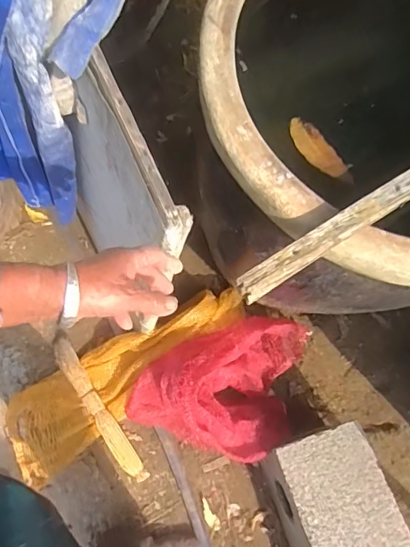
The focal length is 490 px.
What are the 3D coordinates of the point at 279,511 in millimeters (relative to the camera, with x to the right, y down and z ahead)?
(156, 520, 1095)

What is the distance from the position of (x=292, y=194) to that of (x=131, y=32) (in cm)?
97.8

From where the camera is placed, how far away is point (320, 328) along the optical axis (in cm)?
133.9

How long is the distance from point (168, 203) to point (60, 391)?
767 mm

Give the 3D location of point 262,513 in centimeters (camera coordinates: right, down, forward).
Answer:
(12.8, 57.1, 118.3)

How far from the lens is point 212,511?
1.170 m

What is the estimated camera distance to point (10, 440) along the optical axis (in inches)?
44.22

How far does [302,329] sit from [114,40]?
37.35 inches

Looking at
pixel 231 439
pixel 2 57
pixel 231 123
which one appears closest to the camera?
pixel 231 123

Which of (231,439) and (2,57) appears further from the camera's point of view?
(231,439)

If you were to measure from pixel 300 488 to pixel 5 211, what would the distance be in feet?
2.962

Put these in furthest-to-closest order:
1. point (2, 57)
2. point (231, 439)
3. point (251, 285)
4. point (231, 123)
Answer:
point (231, 439)
point (2, 57)
point (231, 123)
point (251, 285)

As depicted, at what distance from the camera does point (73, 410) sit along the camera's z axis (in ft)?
3.802

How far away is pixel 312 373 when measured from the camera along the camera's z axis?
51.12 inches

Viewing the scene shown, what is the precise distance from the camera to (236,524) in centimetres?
117.6

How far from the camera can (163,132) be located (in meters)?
1.574

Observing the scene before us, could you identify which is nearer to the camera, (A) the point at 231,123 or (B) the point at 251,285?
(B) the point at 251,285

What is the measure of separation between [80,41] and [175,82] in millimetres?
936

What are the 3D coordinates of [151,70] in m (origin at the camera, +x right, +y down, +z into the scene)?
(-0.170, -0.613, 1.440)

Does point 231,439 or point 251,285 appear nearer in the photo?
point 251,285

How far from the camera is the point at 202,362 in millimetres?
1028

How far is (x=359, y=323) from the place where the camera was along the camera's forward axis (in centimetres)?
136.3

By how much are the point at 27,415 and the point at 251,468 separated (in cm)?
55.9
